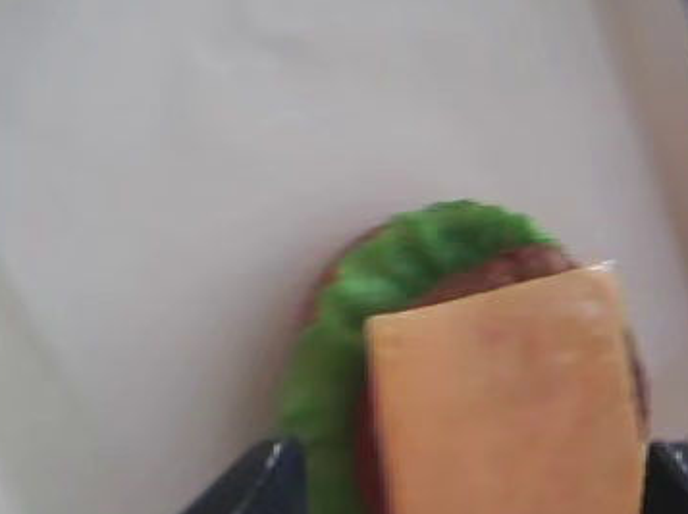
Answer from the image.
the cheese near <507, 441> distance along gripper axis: 83 millimeters
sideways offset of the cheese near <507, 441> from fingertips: 8 millimeters to the right
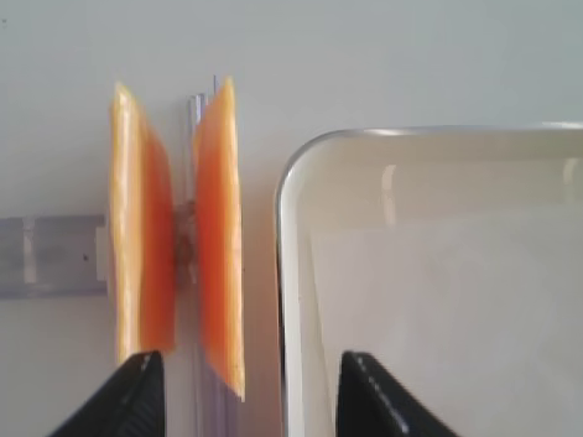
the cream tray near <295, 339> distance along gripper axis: 123 millimeters
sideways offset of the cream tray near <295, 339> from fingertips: 21 millimeters to the right
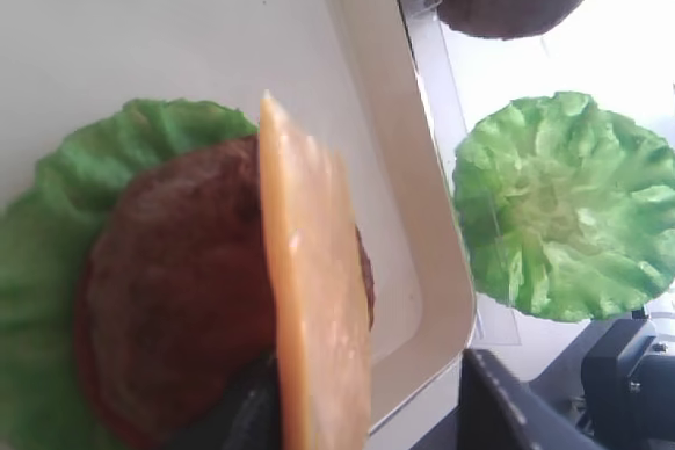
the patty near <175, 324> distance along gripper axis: 21 millimeters
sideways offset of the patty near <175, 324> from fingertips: 49 millimeters to the left
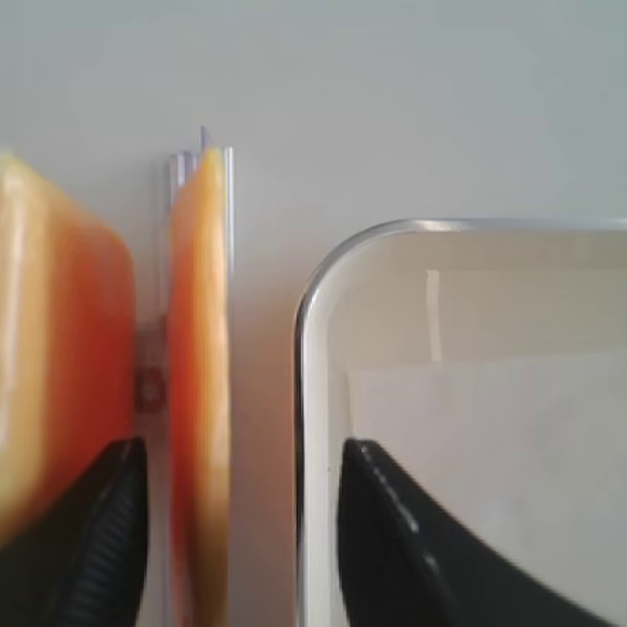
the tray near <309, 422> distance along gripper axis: 60 millimeters
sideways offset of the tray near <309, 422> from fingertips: 19 millimeters to the right
